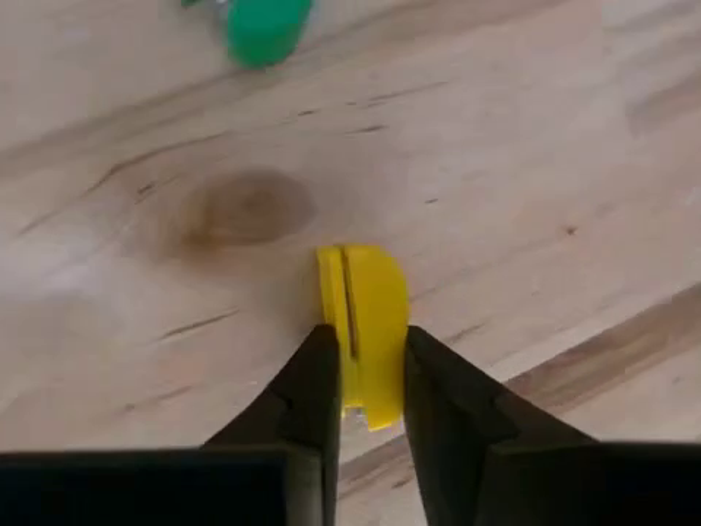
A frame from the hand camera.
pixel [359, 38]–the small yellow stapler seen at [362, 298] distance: 6.2 centimeters
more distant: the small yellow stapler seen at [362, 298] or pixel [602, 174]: pixel [602, 174]
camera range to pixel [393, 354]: 10.0 centimeters
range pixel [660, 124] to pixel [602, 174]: 2.5 centimeters
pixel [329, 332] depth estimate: 10.1 centimeters
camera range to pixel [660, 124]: 13.9 centimeters
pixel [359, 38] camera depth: 11.3 centimeters
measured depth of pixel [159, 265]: 10.3 centimeters
